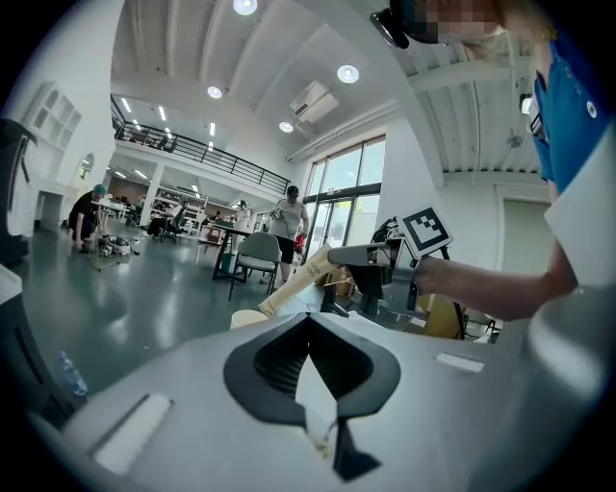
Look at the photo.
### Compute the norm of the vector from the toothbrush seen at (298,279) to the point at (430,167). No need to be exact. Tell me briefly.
About 2.7 m, straight-line.

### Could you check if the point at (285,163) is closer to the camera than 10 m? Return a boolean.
true

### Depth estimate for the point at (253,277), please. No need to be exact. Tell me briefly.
About 2.4 m.

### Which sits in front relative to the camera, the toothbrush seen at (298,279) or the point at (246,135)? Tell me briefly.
It's the toothbrush seen at (298,279).

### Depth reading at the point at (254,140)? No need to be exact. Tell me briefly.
The depth is 5.5 m.

